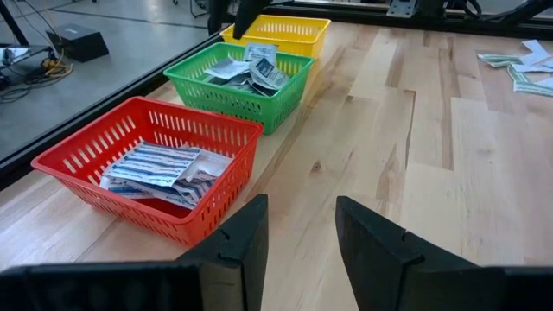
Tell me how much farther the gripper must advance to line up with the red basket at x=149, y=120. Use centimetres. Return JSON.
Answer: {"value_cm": 19}
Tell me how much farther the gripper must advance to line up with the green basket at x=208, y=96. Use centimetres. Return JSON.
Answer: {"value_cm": 24}
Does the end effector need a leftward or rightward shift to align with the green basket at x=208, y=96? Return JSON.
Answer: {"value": "left"}
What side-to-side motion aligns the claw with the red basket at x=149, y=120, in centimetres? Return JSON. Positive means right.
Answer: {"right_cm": -15}
